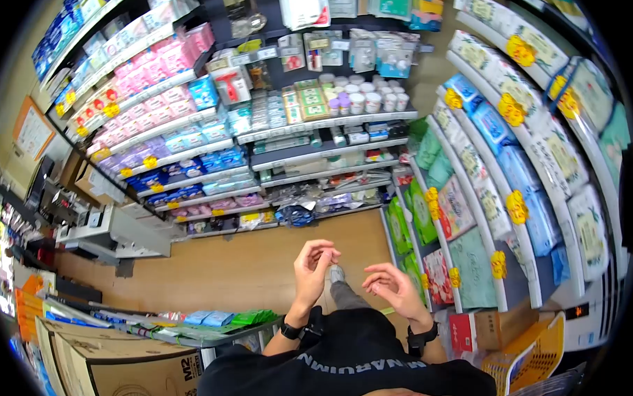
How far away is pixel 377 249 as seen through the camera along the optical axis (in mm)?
1763

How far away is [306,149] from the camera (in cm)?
112.7

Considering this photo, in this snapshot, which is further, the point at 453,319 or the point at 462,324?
the point at 453,319

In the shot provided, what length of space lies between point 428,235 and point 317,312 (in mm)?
898

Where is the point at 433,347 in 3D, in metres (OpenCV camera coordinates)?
(0.263, 0.330, 0.339)

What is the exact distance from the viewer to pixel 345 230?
1794 mm

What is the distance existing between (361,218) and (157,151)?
157.3cm

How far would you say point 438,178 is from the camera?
0.991 meters

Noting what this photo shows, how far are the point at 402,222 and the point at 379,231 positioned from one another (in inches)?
14.65

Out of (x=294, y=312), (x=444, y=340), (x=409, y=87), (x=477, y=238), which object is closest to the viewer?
(x=294, y=312)

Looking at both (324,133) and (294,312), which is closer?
(294,312)

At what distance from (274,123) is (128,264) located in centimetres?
222.0

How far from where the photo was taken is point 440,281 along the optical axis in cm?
99.9

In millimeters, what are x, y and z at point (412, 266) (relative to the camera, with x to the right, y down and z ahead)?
(661, 469, 1315)

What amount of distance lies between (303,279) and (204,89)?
0.745m

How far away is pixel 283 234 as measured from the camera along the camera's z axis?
1.807 m

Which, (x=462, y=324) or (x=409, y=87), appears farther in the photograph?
(x=409, y=87)

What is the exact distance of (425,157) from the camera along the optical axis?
1.035 meters

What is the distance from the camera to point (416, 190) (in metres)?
1.242

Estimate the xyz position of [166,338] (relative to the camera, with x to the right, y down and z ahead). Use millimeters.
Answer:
(-355, 341, 338)

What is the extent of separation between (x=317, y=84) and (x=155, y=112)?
2.625 ft

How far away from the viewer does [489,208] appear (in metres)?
0.566

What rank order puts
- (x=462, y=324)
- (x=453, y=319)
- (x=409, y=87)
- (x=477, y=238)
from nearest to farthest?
(x=477, y=238), (x=462, y=324), (x=453, y=319), (x=409, y=87)
